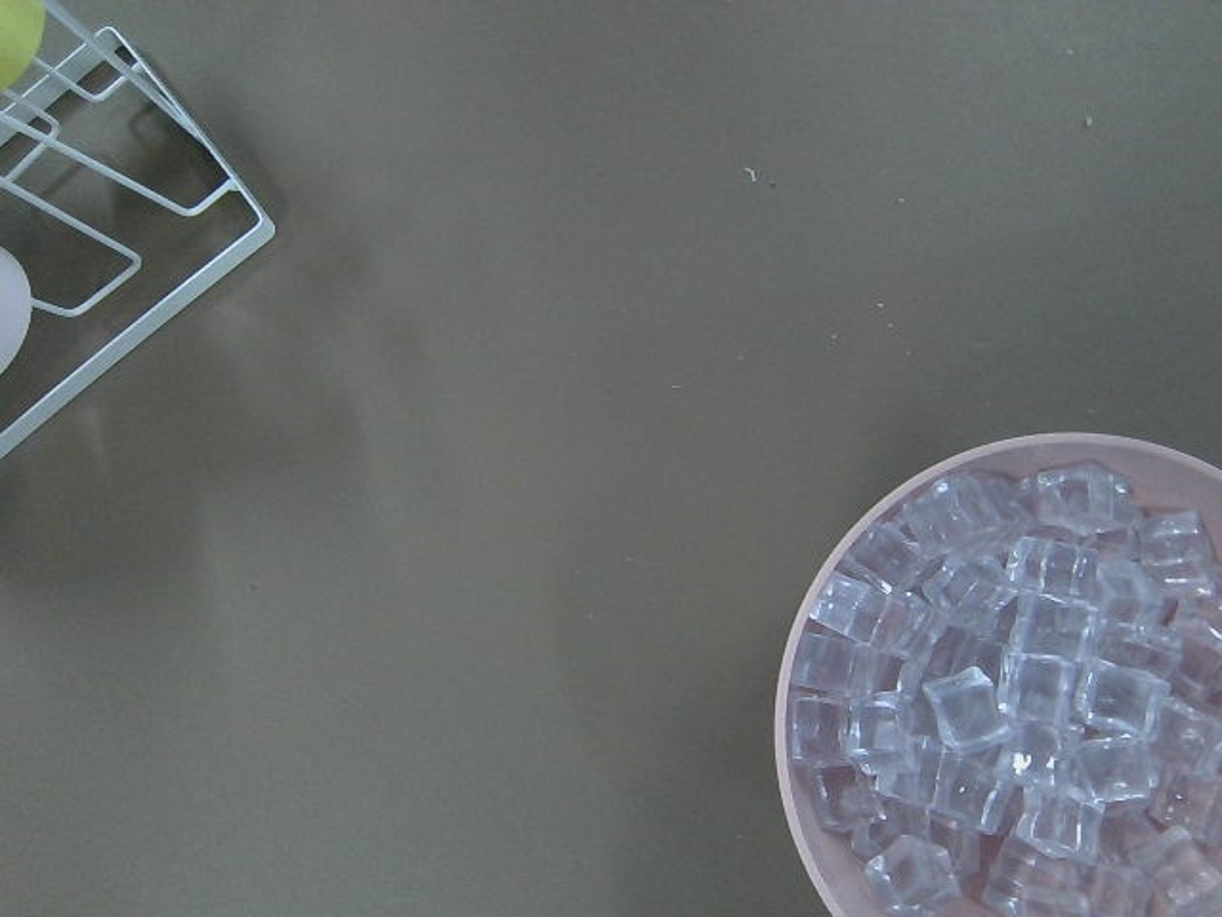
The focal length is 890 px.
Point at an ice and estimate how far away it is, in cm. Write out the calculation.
Position in the image: (965, 702)
Edges: (953, 675), (980, 747)
Size in the image = sqrt((980 - 953)**2 + (747 - 675)**2) = 77 px
Actual size ~ 2.7 cm
Distance = focal length * actual size / size in the image = 890 * 2.7 / 77 = 31.2 cm
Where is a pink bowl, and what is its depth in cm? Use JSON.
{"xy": [1169, 478], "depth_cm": 30.2}
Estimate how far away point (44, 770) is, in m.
0.40
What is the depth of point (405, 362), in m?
0.41
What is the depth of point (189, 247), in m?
0.42
